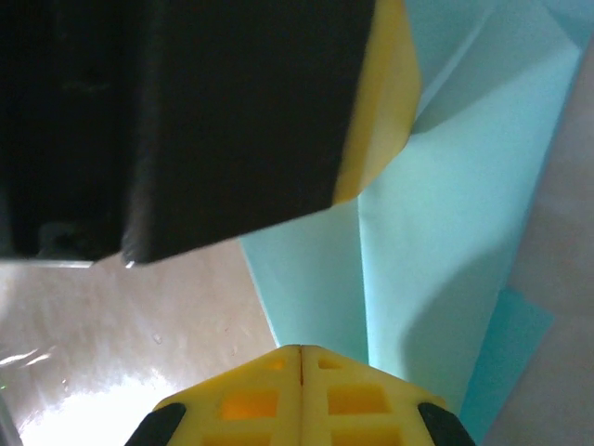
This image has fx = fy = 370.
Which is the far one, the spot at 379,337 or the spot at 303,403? The spot at 379,337 is further.
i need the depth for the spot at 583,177 It's about 75 mm away.
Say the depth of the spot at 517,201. Somewhere near 81 mm.
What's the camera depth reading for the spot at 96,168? Roughly 43 mm from the viewpoint.
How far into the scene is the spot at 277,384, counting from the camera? Depth: 70 mm.
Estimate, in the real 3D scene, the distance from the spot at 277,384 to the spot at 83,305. Roughly 176 mm in a straight line.
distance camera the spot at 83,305 The depth is 203 mm.
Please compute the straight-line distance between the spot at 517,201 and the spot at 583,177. 13 mm
